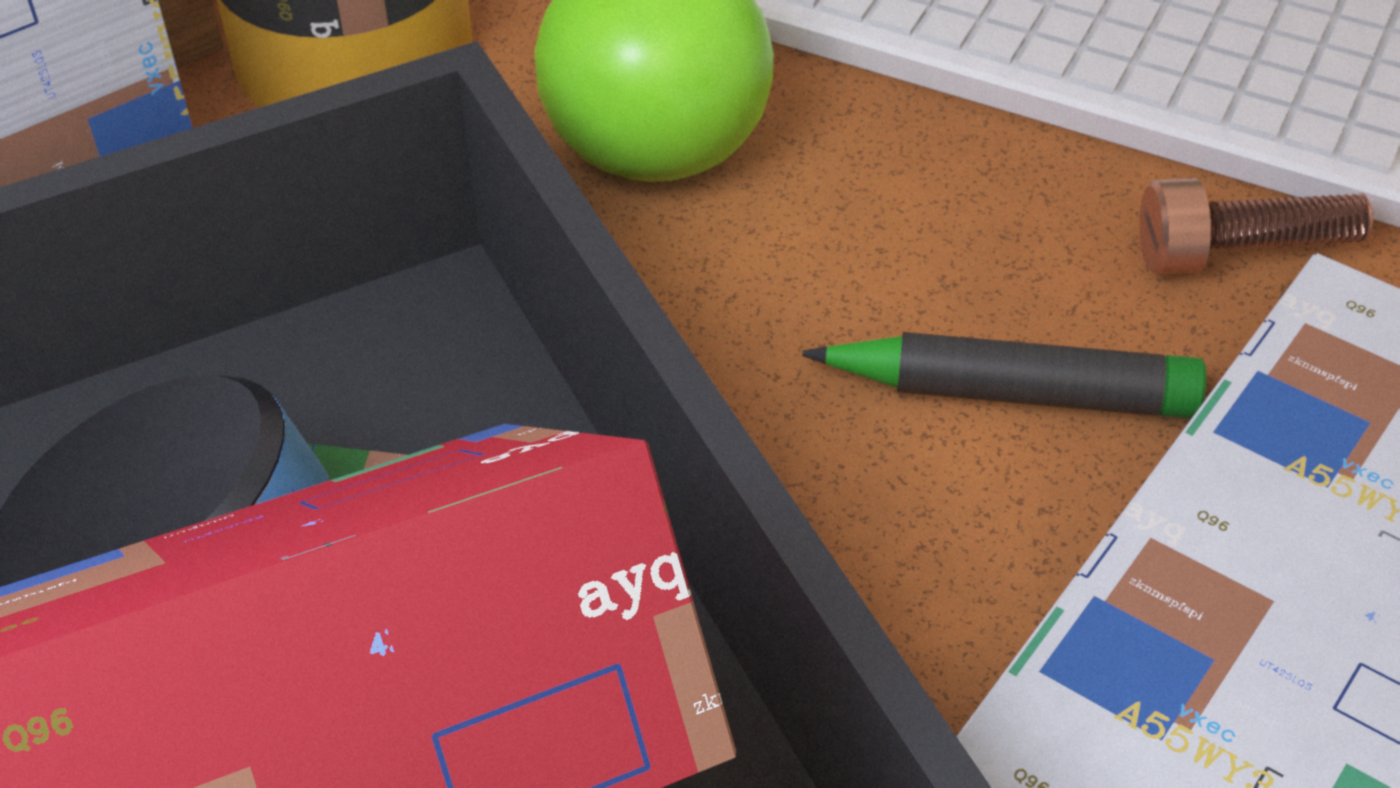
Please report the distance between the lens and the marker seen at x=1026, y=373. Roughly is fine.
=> Around 57 centimetres.
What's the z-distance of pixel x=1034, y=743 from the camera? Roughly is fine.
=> Around 48 centimetres.
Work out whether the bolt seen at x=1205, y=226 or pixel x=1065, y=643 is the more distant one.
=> The bolt seen at x=1205, y=226.
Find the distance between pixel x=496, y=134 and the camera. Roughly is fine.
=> Around 56 centimetres.
